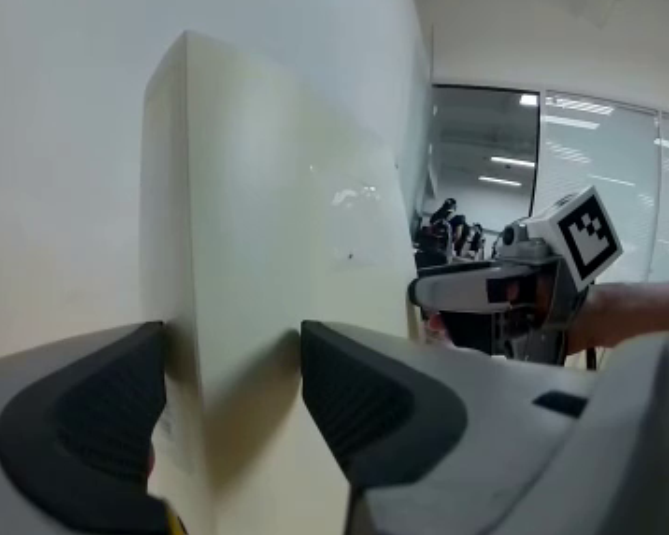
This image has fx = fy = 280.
Query: The spot at pixel (283, 341) closer than 66 mm to the lens? True or false?
Result: false
Query: Which is nearest the camera out of the spot at pixel (120, 292) and the spot at pixel (417, 384)?
Result: spot at pixel (417, 384)
Query: How far is the spot at pixel (417, 384) located from the spot at pixel (348, 25)? [mm]
Result: 873
